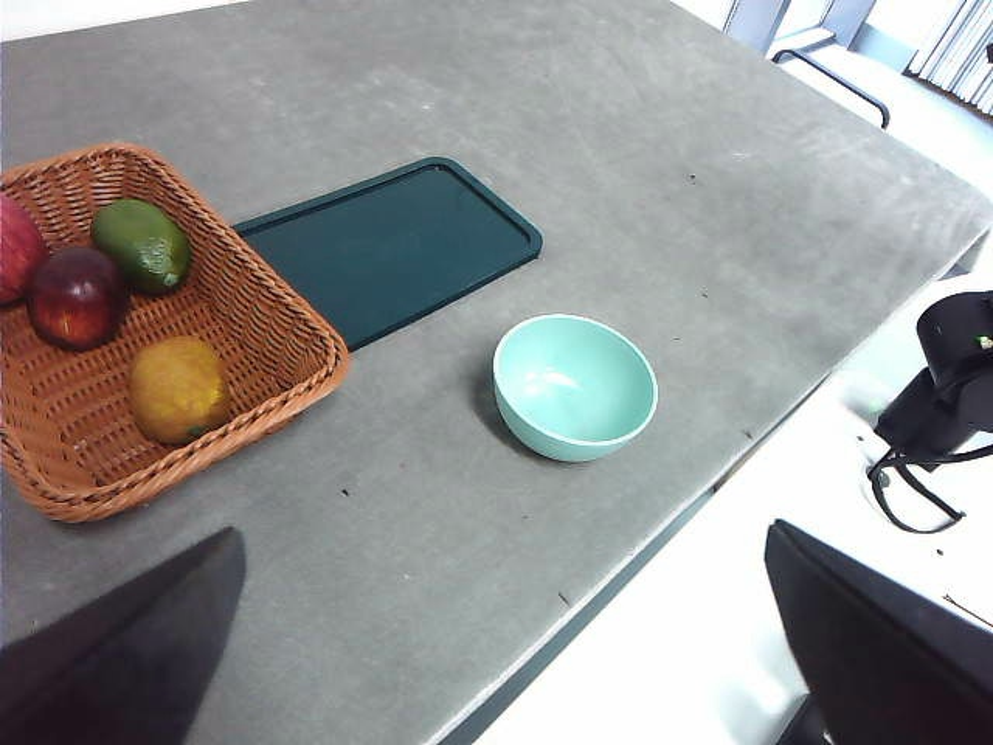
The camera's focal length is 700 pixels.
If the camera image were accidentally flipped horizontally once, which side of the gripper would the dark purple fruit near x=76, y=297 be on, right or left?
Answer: Right
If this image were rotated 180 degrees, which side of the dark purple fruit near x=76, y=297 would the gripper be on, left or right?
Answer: Left
